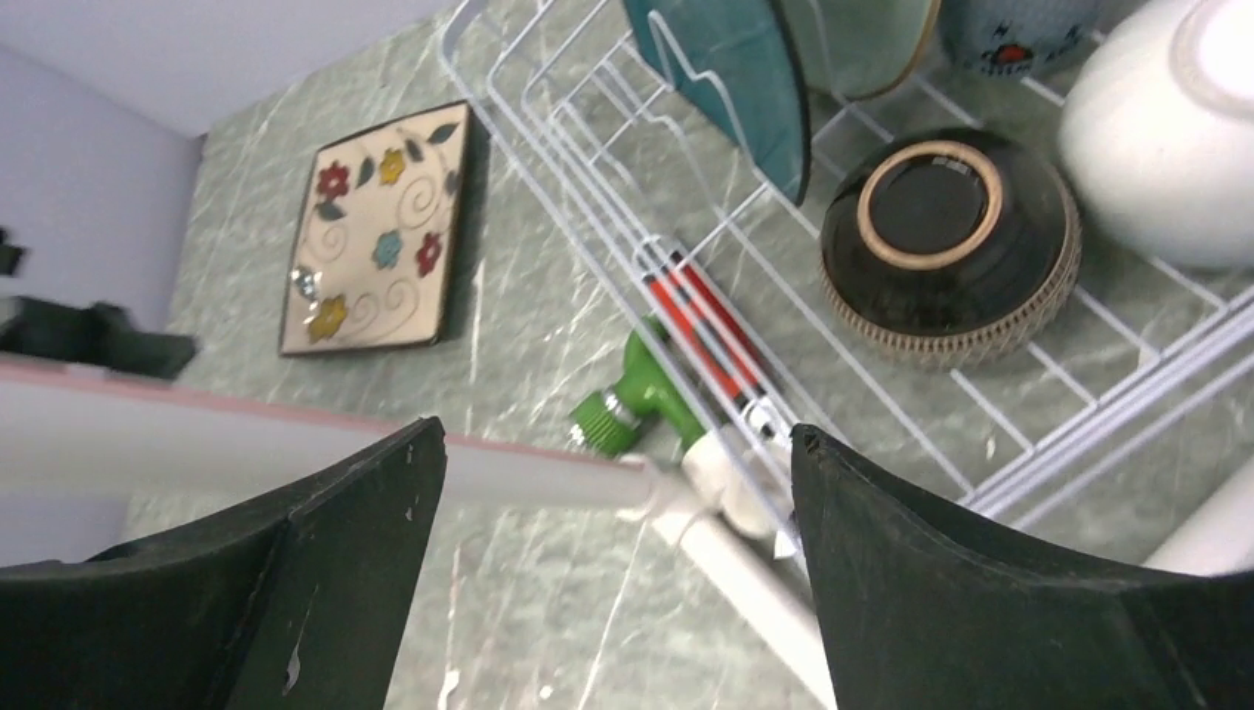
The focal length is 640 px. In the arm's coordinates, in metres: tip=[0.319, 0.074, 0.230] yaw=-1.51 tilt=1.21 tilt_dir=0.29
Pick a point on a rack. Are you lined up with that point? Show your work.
Rack: at (642, 181)
Where the gripper would land if it went straight down: (848, 490)
Offset right in the image ≈ -0.119 m
Offset up in the image ≈ 0.212 m
Image right, in the arm's axes = (cos(yaw), sin(yaw)) = (cos(-1.51), sin(-1.51)) = (0.061, -0.998)
Image up, in the arm's axes = (-sin(yaw), cos(yaw)) = (0.998, 0.061)
Move = offset right × image right + offset up × image up = -0.119 × (0.061, -0.998) + 0.212 × (0.998, 0.061) = (0.204, 0.132) m
New position = tip + move = (0.319, 0.074) + (0.204, 0.132) = (0.523, 0.206) m
Distance to move = √(0.204² + 0.132²) = 0.243 m
Lined up (within 0.02 m)? 0.243 ≥ 0.02, so no
